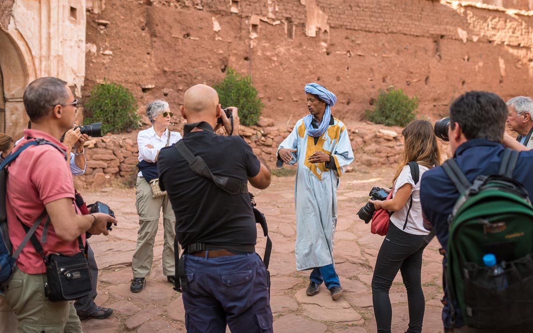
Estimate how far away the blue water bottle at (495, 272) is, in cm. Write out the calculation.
Edges: (488, 253), (503, 290)
Real size ~ 15.0 cm
Size in the image = sqrt((503 - 488)**2 + (290 - 253)**2) = 40 px
Focal length ~ 480 px
Depth = focal length * real size / size in the image = 480 * 15.0 / 40 = 180.0 cm
